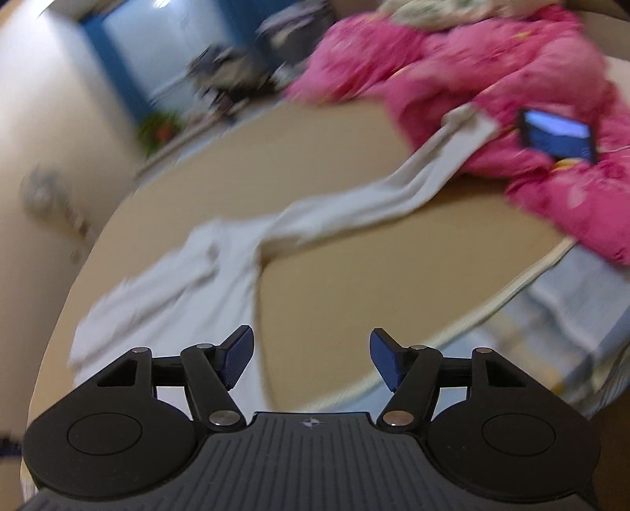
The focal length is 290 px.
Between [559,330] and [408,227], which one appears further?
[408,227]

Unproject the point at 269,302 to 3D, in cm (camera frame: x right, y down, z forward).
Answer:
(-6.3, 5.3, 41.0)

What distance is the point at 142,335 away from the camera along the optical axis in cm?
46.4

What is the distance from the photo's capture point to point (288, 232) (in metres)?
0.490

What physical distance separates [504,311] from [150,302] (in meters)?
0.579

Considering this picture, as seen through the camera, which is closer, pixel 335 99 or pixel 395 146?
pixel 395 146

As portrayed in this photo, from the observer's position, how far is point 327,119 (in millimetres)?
971

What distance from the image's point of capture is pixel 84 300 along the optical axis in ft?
2.488

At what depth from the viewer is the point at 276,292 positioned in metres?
0.420

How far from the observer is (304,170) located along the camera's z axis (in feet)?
2.311

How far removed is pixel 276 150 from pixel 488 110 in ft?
2.247

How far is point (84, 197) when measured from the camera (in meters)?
1.805

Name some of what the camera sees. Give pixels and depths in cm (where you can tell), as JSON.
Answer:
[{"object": "phone", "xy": [557, 135]}, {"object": "shirt", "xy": [185, 283], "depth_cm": 51.9}]

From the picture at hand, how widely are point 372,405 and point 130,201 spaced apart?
1.705 meters

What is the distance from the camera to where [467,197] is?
41.0 centimetres

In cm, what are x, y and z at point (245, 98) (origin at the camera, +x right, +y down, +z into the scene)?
(-50.6, -120.2, 188.7)

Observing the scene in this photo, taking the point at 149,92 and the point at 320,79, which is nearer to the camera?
the point at 320,79

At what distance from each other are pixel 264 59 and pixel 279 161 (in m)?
1.892
